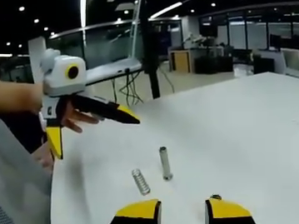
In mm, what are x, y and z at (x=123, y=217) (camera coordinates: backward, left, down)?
(-80, 16, 55)

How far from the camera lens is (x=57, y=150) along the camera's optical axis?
20.1 centimetres

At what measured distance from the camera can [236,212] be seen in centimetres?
7.2

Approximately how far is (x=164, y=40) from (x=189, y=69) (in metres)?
1.462

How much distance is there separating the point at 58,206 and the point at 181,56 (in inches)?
221.84

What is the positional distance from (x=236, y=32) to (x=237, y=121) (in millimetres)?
6194

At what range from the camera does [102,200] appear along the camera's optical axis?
0.809 feet

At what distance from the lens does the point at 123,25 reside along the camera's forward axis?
5559 mm

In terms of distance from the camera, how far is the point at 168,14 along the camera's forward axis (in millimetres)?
5586

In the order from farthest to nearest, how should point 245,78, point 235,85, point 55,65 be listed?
point 245,78
point 235,85
point 55,65

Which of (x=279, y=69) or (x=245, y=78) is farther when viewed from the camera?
(x=279, y=69)

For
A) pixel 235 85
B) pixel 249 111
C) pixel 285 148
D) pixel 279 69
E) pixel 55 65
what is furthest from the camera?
pixel 279 69

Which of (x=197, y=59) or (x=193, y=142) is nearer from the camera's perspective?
(x=193, y=142)

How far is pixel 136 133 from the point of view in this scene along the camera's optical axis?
0.443 m

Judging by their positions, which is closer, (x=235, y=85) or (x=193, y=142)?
(x=193, y=142)

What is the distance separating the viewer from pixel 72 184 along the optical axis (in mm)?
291

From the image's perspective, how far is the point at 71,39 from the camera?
544.4cm

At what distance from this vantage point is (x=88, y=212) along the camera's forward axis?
226mm

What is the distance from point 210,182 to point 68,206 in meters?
0.234

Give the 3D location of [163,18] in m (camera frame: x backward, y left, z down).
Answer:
(-5.626, -0.390, -3.297)

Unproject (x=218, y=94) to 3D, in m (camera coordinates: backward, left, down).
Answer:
(-0.643, -0.264, -0.070)

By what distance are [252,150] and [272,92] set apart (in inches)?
17.13

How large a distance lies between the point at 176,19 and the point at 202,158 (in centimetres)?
637.0
